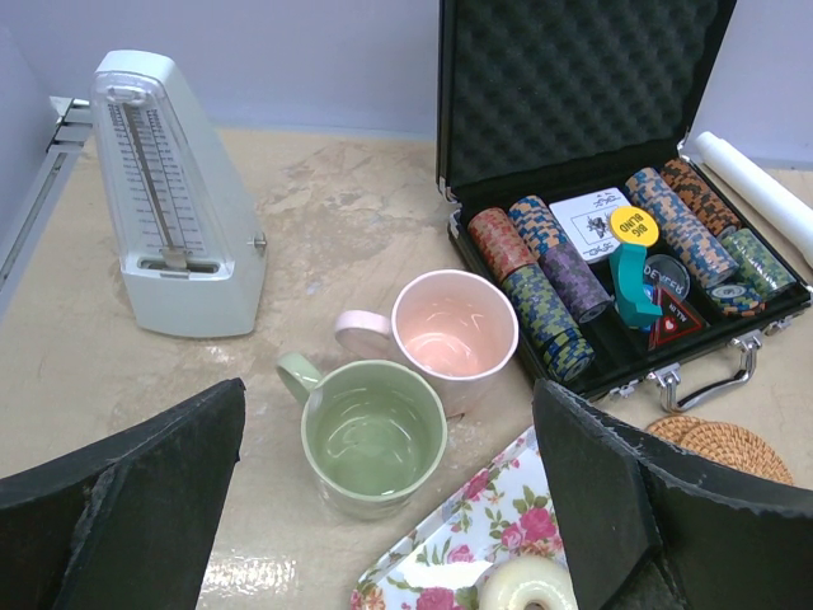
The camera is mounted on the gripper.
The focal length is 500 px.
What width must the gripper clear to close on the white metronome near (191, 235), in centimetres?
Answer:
About 9.1 cm across.
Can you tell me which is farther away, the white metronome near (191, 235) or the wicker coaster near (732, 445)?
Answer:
My answer is the wicker coaster.
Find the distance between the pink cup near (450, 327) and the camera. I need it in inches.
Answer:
About 16.1 in.
